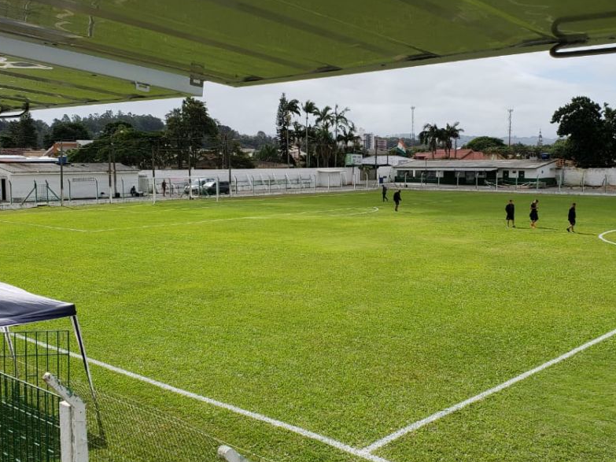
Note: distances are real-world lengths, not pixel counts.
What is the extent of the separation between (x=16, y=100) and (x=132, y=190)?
59064 mm

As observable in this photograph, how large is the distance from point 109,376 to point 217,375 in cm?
171

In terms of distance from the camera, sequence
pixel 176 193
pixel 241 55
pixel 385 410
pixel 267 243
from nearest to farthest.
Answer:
pixel 241 55, pixel 385 410, pixel 267 243, pixel 176 193

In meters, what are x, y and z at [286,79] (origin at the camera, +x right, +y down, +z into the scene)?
(-0.17, -1.17, 4.74)

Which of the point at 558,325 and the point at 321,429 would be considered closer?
the point at 321,429

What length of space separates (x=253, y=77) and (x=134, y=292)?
1259 cm

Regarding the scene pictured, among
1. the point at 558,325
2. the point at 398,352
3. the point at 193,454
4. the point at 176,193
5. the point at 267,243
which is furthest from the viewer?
the point at 176,193

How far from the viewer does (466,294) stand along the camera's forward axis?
1616cm

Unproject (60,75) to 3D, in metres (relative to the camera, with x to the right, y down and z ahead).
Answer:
(-1.81, -1.14, 4.48)

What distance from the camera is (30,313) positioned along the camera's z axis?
7.50m

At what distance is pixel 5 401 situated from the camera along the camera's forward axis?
590cm

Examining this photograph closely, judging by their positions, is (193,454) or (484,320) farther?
(484,320)

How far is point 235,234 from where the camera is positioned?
29899 mm

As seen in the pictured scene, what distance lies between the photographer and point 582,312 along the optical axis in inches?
567

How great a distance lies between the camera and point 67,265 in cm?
2053

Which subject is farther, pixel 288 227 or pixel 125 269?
pixel 288 227

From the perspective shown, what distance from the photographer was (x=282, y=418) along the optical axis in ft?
27.2

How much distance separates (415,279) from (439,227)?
15385 mm

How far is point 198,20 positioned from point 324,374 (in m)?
7.69

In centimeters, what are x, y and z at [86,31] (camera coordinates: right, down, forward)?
(-126, -114, 348)

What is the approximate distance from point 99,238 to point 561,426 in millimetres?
24054

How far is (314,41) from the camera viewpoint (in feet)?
11.7

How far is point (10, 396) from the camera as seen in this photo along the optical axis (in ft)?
20.8
